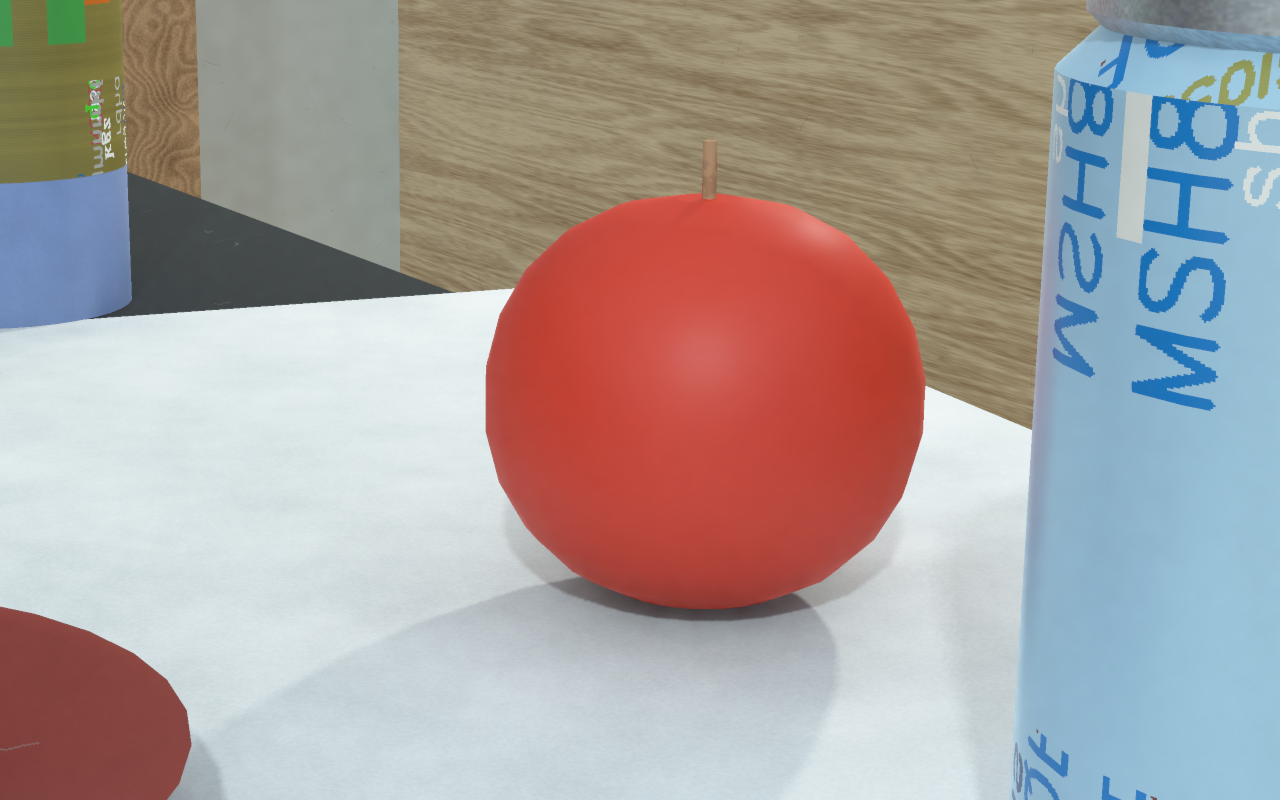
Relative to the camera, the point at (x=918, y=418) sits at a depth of 397 millimeters.
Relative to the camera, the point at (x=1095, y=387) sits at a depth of 253 millimeters.
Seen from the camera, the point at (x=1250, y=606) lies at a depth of 241 millimeters.
